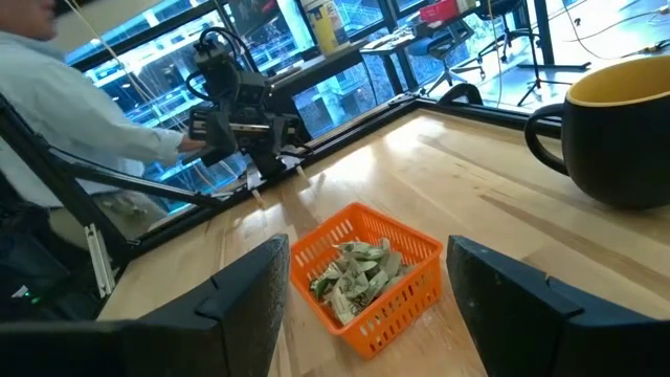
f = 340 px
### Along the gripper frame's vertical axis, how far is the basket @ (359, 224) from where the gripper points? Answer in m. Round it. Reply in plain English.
Move the gripper 0.12 m down.

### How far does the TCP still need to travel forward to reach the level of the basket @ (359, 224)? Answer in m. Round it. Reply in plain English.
I'd say 0.25 m.

